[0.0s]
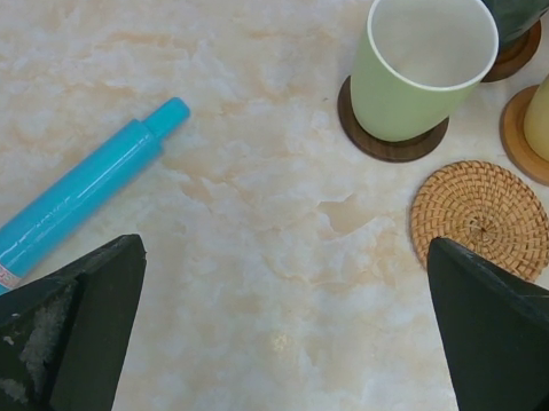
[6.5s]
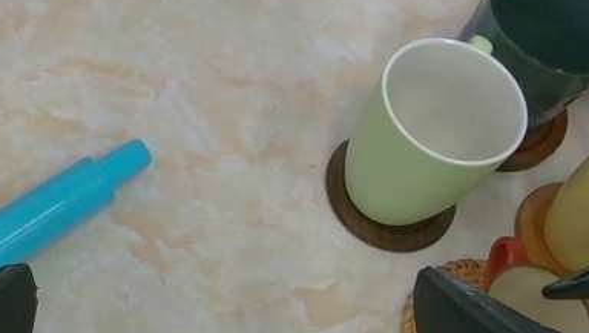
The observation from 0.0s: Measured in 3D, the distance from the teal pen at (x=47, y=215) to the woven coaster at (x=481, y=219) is 31 cm.
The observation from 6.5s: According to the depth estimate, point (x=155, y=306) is 38 cm from the camera.
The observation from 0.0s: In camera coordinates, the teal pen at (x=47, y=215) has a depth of 33 cm.
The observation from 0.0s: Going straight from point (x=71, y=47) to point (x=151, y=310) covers 22 cm.
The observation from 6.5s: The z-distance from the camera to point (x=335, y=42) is 51 cm.
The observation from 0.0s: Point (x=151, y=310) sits 35 cm from the camera.
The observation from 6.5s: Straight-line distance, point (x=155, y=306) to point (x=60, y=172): 10 cm.
